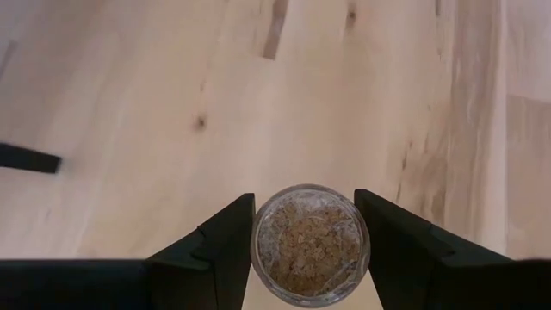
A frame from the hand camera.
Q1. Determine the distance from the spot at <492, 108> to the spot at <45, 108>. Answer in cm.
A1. The spot at <492, 108> and the spot at <45, 108> are 31.5 cm apart.

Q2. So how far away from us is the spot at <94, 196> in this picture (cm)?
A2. Along the camera's viewing axis, the spot at <94, 196> is 17.0 cm out.

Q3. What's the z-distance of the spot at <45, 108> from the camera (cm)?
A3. Measured from the camera, the spot at <45, 108> is 17.9 cm away.

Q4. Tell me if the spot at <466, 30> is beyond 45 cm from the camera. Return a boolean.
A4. false

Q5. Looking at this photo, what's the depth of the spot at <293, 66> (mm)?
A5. In this image, the depth of the spot at <293, 66> is roughly 202 mm.

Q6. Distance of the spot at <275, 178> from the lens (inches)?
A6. From the viewpoint of this photo, the spot at <275, 178> is 7.2 in away.

